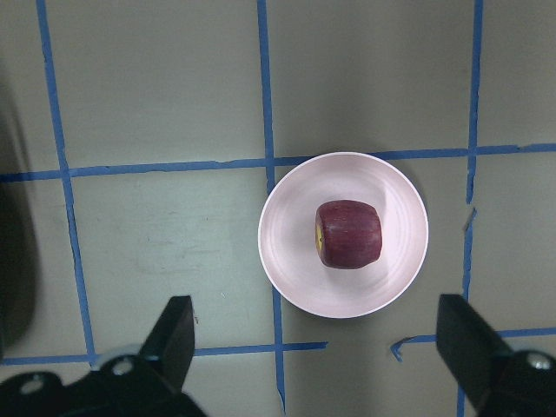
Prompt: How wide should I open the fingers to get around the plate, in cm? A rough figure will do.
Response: 20 cm

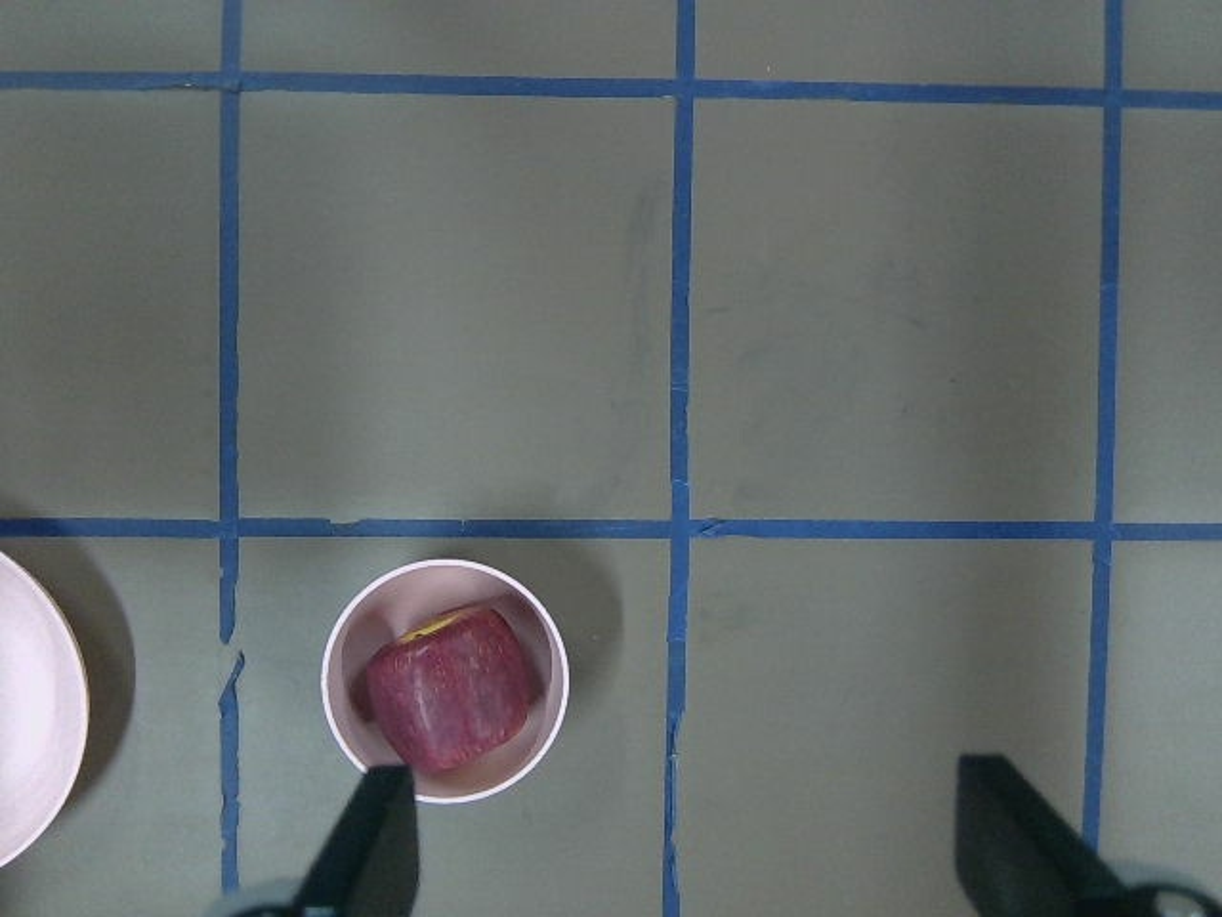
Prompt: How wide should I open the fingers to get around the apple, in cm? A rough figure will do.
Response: 8 cm

